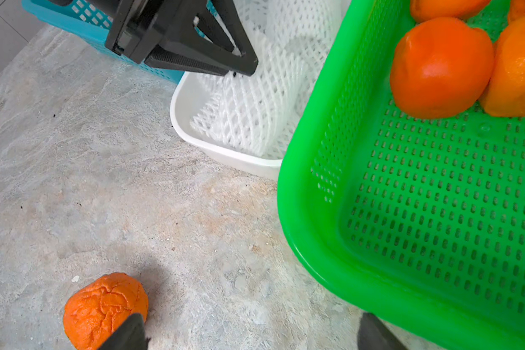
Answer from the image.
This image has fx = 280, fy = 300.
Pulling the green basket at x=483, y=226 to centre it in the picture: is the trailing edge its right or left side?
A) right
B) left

A) right

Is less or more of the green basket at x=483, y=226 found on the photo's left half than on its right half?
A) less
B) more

A) less

